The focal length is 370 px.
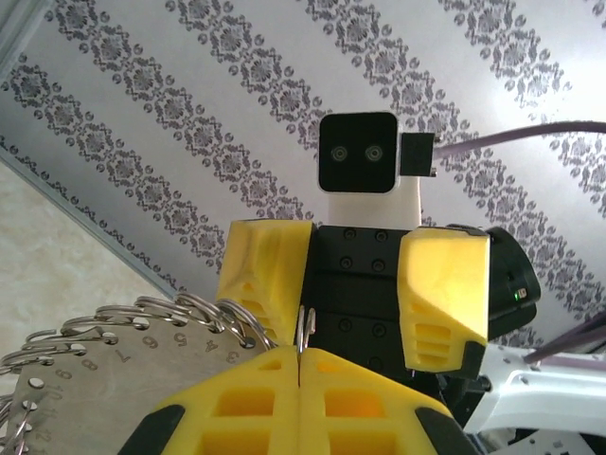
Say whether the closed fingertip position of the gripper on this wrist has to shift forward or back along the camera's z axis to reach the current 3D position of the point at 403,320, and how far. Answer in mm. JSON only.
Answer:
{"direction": "forward", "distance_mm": 20}

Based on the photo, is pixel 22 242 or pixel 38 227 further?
pixel 38 227

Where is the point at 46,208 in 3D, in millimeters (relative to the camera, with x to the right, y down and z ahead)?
(-354, -32, 523)

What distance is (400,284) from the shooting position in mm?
102

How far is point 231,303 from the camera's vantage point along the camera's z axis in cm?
13.0

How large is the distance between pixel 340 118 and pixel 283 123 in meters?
0.392

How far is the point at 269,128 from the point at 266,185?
9.0cm

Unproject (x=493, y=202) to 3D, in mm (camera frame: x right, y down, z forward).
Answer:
(320, -46, 600)

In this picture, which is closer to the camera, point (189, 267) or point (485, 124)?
point (485, 124)

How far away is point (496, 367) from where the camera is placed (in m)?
0.279

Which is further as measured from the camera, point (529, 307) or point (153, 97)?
point (153, 97)

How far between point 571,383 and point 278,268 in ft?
0.911

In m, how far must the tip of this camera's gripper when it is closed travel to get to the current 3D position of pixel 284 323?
0.054

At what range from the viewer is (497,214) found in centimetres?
60.7

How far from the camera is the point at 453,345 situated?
117 mm

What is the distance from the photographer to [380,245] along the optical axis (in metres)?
0.182

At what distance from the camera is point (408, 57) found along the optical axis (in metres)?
0.527

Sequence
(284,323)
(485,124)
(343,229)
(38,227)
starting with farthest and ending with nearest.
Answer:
(485,124)
(38,227)
(343,229)
(284,323)

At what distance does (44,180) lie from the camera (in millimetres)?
622

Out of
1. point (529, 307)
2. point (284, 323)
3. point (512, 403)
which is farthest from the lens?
point (512, 403)

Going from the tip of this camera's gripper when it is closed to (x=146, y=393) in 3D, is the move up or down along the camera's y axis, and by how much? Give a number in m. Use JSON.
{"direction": "down", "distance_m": 0.026}

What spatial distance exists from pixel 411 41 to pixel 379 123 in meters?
0.410

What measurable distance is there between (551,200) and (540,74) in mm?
198

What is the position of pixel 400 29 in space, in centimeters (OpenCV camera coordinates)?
(14.4, -27.9, 51.5)

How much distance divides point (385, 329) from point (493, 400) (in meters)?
0.158

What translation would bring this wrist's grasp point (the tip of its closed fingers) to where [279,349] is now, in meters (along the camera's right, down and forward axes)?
(-0.005, -0.006, -0.006)

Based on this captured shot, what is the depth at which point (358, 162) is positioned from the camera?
19.5 cm
